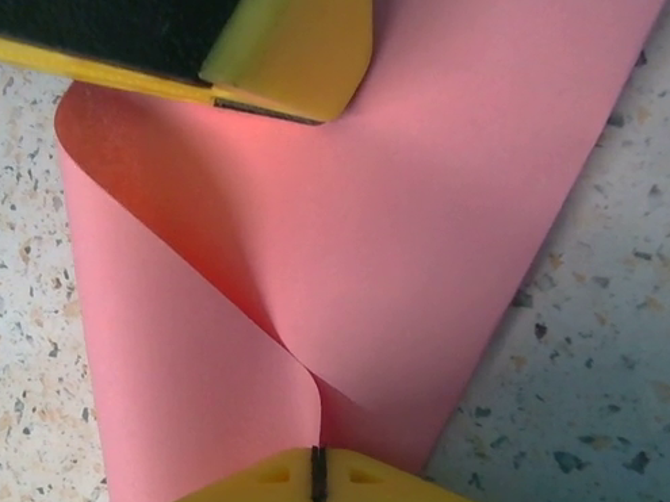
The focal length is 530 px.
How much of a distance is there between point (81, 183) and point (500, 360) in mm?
91

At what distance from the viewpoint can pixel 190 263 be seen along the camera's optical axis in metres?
0.106

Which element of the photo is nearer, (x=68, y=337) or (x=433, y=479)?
(x=433, y=479)

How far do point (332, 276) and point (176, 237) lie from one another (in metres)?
0.034

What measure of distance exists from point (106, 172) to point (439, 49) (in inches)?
2.79

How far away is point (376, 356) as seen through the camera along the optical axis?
0.304ft

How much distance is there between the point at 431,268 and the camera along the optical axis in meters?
0.091

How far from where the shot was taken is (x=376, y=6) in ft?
0.317

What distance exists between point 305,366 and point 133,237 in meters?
0.045

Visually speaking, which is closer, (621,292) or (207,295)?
(621,292)

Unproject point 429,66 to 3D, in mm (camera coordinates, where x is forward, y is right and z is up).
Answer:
(93, 16, 31)

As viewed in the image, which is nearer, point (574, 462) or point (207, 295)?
point (574, 462)

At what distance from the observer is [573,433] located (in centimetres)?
8.4

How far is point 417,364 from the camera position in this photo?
0.091m

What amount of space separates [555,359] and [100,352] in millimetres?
89

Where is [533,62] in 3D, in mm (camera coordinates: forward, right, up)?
(87, 32, 30)

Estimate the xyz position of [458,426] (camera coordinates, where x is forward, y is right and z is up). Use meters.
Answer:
(0.090, 0.021, -0.030)

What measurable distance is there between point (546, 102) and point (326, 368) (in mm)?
58

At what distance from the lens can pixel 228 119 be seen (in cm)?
10.6

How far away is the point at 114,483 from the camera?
0.357ft

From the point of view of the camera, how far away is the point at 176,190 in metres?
0.108
